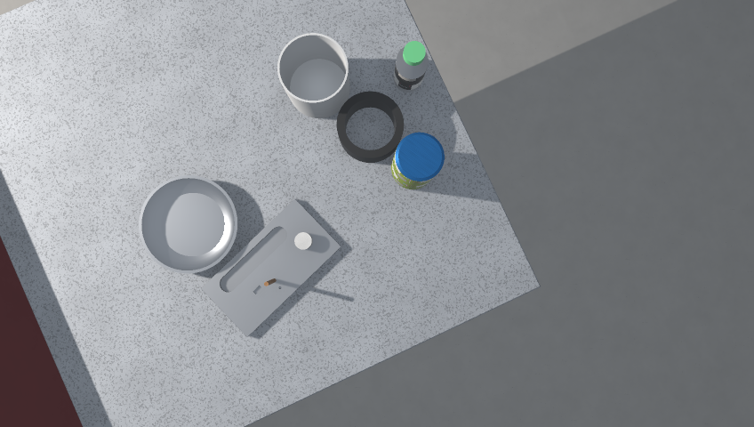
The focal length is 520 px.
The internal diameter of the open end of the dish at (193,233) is 138mm.
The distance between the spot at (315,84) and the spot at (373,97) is 107mm.
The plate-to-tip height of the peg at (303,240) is 16mm.
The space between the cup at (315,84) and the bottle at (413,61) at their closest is 68mm.
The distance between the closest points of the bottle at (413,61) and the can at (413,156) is 88mm.
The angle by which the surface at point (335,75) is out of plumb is 90 deg.
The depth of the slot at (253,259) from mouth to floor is 6mm.
